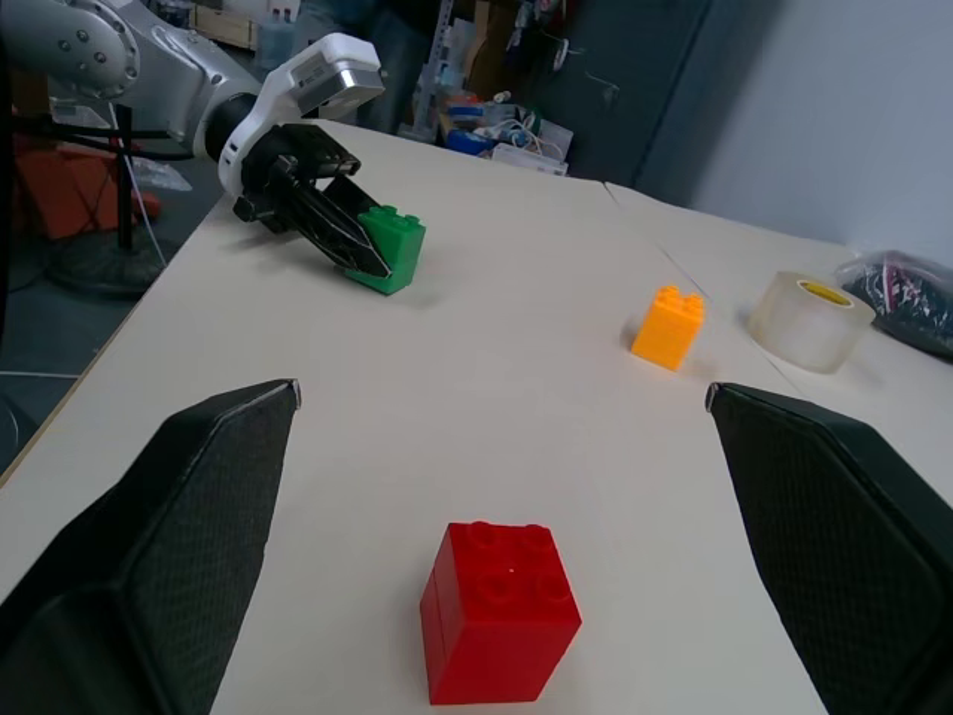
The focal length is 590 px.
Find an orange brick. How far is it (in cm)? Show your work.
Pixel: (673, 321)
Endpoints: (653, 361), (685, 296)
Span in pixels = sqrt((685 - 653)**2 + (361 - 296)**2) = 72 px
True span ~ 4.7 cm
Distance from the camera = focal length * true span / span in pixels = 590 * 4.7 / 72 = 38.5 cm
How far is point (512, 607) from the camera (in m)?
0.145
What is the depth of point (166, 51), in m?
0.329
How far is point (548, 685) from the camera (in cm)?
16.8
